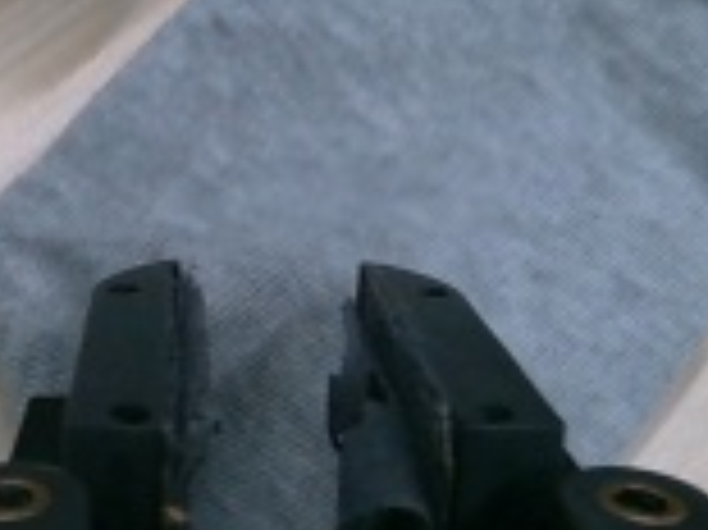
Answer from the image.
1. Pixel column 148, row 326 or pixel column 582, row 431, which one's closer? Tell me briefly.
Pixel column 148, row 326 is closest.
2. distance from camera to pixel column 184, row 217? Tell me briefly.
Pixel column 184, row 217 sits about 11.0 cm away.
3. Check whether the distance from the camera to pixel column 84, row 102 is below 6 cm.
No.
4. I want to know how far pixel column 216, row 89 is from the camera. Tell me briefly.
Pixel column 216, row 89 sits about 11.9 cm away.
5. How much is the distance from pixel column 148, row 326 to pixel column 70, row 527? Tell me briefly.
My estimate is 2.5 cm.
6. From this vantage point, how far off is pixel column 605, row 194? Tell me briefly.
Depth: 13.0 cm.
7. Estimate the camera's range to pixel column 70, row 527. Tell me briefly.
6.3 cm from the camera.
